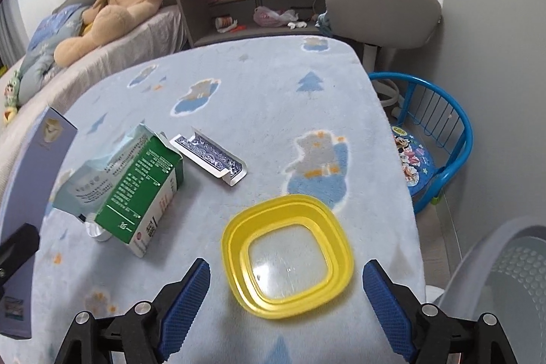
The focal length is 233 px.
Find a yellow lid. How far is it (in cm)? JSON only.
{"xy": [287, 256], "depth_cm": 14.5}
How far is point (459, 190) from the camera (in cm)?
52.0
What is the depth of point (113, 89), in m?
0.354
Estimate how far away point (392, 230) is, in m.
0.149
